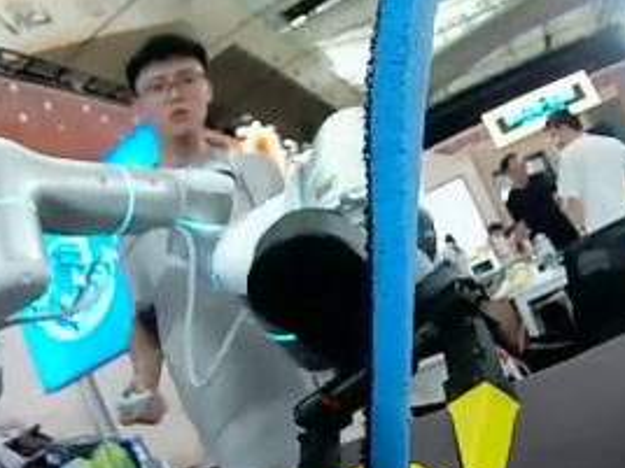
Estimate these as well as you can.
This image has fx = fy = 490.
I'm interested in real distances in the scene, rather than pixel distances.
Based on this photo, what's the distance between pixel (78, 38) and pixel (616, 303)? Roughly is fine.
About 18 ft
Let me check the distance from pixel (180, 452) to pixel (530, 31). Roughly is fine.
About 23 ft
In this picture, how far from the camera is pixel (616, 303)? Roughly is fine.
About 5 ft
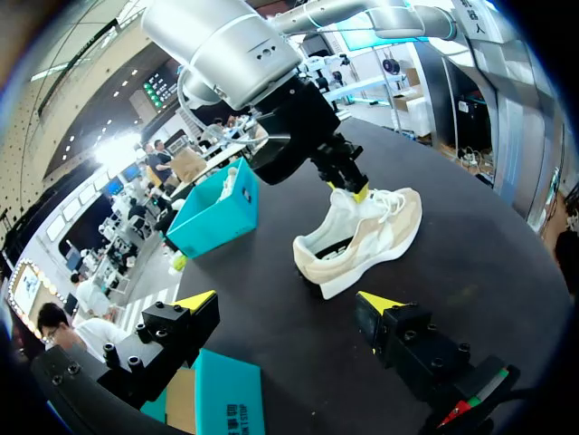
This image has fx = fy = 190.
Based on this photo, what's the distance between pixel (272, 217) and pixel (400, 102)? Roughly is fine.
About 7 ft
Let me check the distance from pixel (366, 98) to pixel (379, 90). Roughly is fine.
About 3 ft
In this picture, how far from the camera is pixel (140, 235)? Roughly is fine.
About 14 ft
